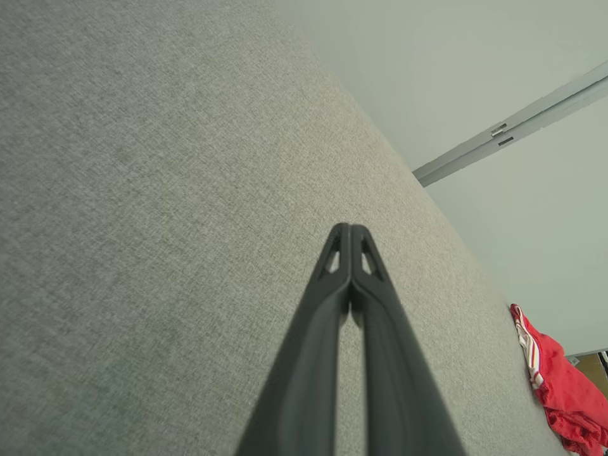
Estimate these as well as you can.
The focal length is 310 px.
Prompt: In this picture, how far from the camera is the point at <582, 111>? Use a full sentence.
Response: The camera is separated from the point at <582, 111> by 562 millimeters.

Prompt: The point at <537, 411> vs the point at <213, 170>: is the first one nearer the camera?
Response: no

Prompt: Tell me how far into the scene the point at <133, 279> sits, measured from the camera. Use a full sentence.
Response: From the viewpoint of this photo, the point at <133, 279> is 147 millimeters away.

Prompt: From this vantage point, how far off is the point at <278, 142>? Use a full sentence.
Response: In this image, the depth of the point at <278, 142> is roughly 240 millimeters.

Prompt: Of the point at <563, 271> and the point at <115, 439>, which has the smaller depth? Use a full sentence.
Response: In the depth comparison of the point at <563, 271> and the point at <115, 439>, the closer one is the point at <115, 439>.

